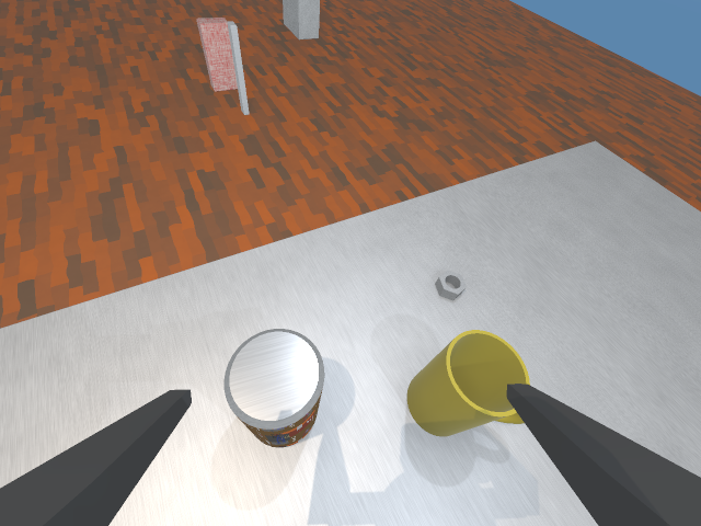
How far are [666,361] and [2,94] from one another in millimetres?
2759

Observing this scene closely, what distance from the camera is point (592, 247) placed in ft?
1.630

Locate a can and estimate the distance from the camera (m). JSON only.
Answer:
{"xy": [276, 386], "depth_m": 0.202}

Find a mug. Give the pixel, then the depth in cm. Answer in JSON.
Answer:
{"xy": [477, 378], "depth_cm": 30.3}

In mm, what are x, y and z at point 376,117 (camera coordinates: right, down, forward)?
(165, -928, 1986)

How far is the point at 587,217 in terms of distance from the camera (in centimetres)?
53.9

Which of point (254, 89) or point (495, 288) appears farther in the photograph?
point (254, 89)

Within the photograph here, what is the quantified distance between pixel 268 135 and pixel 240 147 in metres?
0.187

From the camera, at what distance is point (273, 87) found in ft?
6.709

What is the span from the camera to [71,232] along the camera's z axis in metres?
1.209

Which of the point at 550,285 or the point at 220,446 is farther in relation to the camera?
the point at 550,285

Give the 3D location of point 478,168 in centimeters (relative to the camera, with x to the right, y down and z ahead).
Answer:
(74.2, -55.1, 180.6)

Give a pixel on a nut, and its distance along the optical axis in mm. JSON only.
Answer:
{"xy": [452, 281], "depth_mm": 414}

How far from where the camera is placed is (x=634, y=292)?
1.485 ft

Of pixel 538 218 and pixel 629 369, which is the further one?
pixel 538 218

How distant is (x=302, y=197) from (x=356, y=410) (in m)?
1.278

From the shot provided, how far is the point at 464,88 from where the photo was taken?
94.59 inches

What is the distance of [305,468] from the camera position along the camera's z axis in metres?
0.279

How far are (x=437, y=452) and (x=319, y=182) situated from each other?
1410 millimetres

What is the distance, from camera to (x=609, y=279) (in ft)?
1.510
